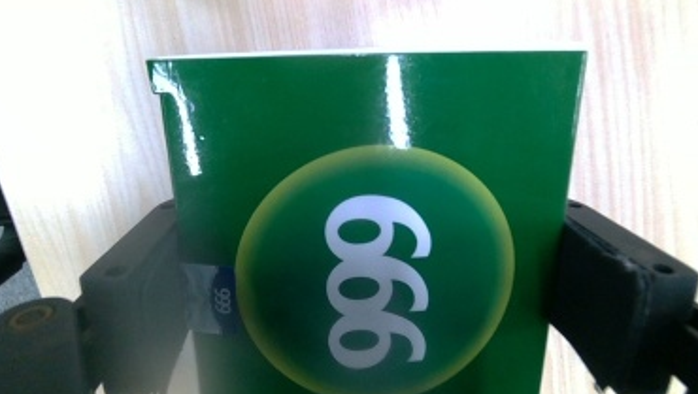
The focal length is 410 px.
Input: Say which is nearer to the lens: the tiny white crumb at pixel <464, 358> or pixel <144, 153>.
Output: Not in frame
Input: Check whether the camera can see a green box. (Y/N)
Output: Y
